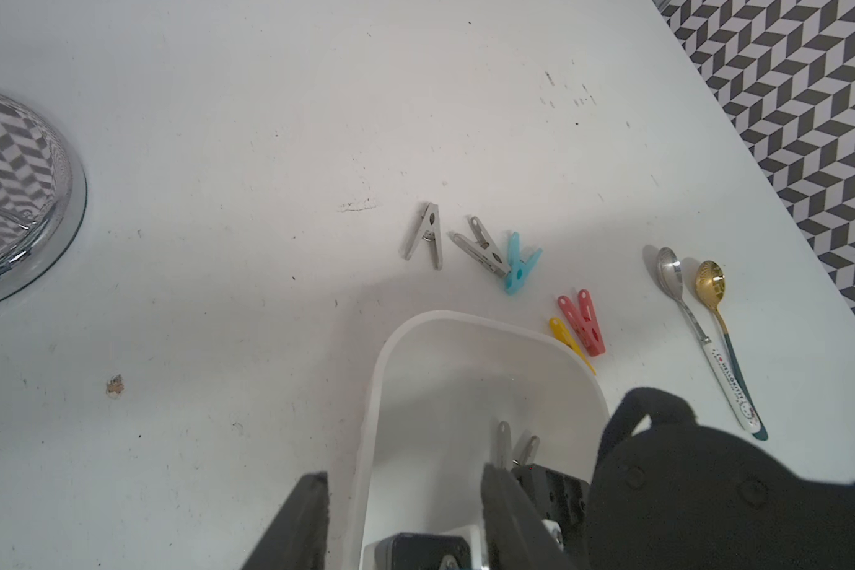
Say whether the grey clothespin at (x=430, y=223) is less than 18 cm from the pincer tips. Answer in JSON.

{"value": false}

